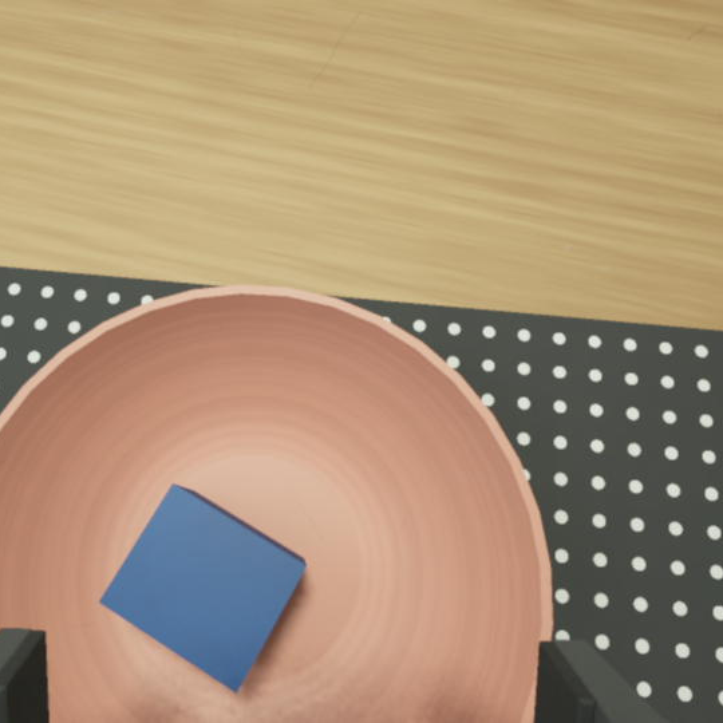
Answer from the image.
Compared with the jaws, is the spot at (700, 501) on the left or the right? Tell me briefly.
Looks like right.
Is the arm lined up on the block near (205, 584), give or take 50 mm?
Yes.
The block near (205, 584) — how far ahead of the fingertips along the approach axis? Tell me briefly.
The block near (205, 584): 75 mm.
Report fingertip-to-bowl near (293, 465) range. Answer in a sentence.
It's 128 mm.
How far forward, along the gripper's axis, is the spot at (700, 501) from the tips of the jaws? Tell me briefly.
128 mm.
